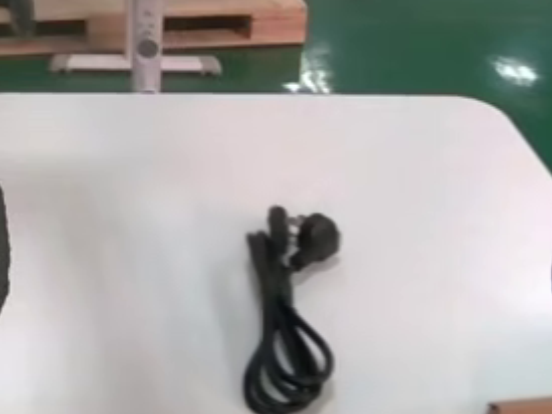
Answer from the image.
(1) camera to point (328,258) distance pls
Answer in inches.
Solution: 28.6in.
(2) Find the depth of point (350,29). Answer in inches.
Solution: 106.6in.
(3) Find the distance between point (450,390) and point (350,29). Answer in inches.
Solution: 86.5in.
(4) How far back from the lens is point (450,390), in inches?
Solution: 24.4in.
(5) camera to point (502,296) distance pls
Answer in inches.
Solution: 27.5in.
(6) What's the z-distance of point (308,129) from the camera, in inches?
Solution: 34.7in.
